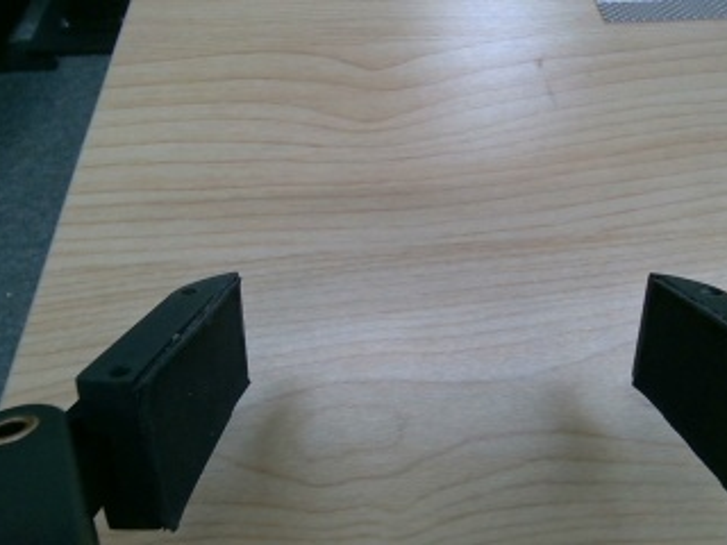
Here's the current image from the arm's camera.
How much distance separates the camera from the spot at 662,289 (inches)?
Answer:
Around 3.3 in.
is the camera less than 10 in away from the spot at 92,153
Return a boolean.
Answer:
True
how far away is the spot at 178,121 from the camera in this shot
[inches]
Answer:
Around 6.3 in.
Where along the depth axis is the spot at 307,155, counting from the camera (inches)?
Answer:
Around 5.9 in.
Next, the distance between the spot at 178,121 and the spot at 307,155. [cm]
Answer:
Around 4.5 cm.
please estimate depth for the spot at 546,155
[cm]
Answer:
Around 14.5 cm.
